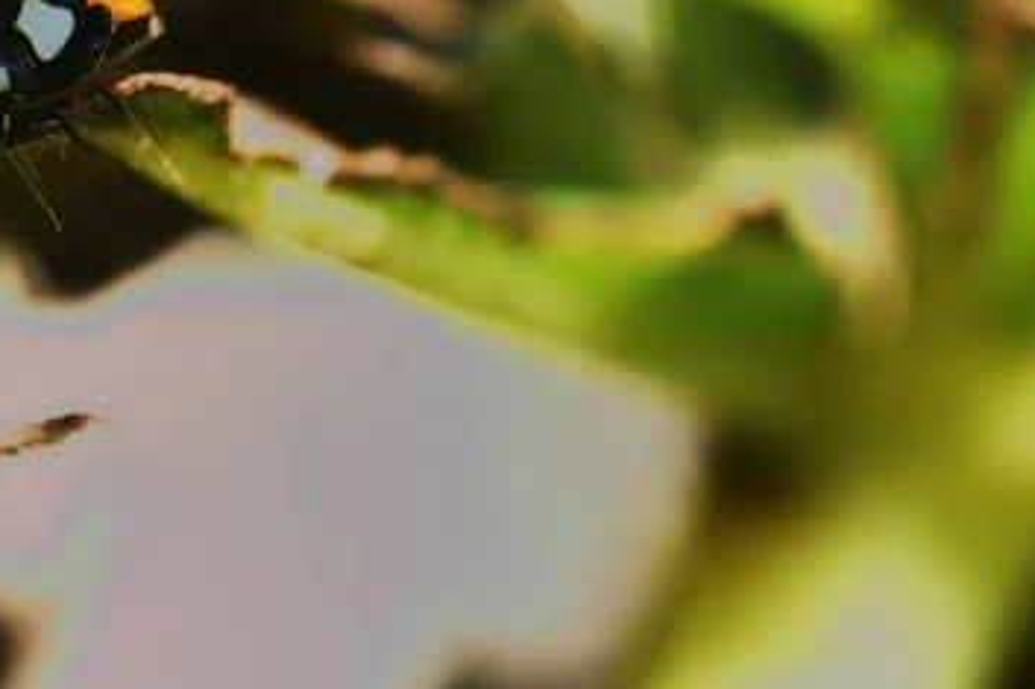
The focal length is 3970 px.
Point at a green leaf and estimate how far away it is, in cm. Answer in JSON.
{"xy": [540, 250], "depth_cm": 6.5}
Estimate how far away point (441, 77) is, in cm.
7.2
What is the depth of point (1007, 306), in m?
0.071
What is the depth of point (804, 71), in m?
0.075
